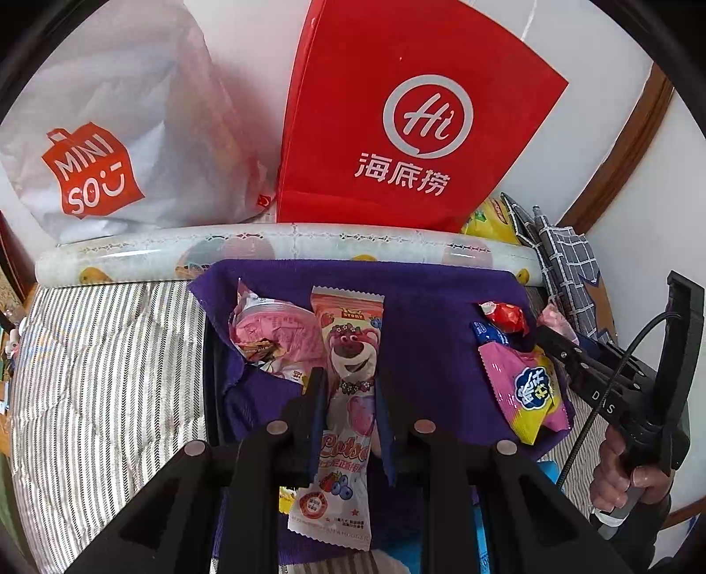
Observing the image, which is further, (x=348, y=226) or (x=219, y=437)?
(x=348, y=226)

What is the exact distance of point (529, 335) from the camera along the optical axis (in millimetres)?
260

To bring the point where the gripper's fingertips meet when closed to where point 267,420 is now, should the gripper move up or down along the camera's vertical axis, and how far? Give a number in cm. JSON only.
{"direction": "down", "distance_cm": 4.2}

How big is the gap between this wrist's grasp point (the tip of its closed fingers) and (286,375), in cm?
6.9

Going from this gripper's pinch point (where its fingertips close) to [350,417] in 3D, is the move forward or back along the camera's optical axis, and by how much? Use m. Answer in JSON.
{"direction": "back", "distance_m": 0.027}

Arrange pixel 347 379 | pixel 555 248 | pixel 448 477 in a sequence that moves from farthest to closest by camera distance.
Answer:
pixel 555 248, pixel 347 379, pixel 448 477

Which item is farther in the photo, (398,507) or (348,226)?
(348,226)

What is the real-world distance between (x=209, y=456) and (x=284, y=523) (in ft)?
0.345

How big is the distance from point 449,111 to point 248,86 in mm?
213

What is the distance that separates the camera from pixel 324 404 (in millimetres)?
100

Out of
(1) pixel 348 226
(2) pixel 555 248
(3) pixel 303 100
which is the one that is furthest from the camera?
(2) pixel 555 248

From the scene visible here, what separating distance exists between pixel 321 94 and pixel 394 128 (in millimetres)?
69

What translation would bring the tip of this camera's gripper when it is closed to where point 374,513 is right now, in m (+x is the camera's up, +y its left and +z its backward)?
(-0.106, -0.018, -0.015)

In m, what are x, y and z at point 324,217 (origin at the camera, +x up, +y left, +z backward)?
(0.091, 0.025, -0.265)

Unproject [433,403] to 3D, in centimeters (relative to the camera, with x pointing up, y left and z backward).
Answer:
(-8.1, -7.1, -21.0)

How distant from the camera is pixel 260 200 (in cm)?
27.8

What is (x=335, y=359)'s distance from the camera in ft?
0.372

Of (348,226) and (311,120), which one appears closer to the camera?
(311,120)

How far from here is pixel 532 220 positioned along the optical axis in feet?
1.192

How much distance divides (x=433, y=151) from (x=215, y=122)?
0.191 metres

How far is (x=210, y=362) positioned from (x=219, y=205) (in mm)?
139

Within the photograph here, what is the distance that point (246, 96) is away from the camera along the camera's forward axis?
0.219m

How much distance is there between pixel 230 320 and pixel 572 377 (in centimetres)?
23.7

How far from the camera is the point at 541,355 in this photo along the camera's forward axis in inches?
7.96

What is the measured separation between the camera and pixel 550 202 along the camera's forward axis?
464 millimetres

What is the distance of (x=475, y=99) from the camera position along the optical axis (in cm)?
16.3

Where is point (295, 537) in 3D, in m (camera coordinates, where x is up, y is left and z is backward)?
(-0.135, 0.032, -0.115)
